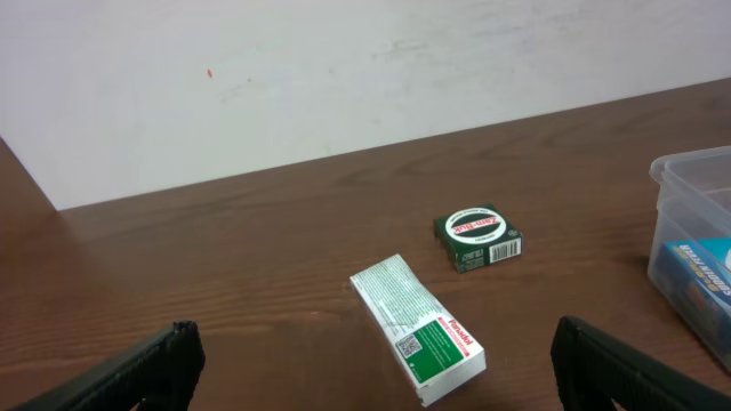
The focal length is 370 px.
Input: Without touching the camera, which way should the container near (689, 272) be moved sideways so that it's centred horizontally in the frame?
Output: left
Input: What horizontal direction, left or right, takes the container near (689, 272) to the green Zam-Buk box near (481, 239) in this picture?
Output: left
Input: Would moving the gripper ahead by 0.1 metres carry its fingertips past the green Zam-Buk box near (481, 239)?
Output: no
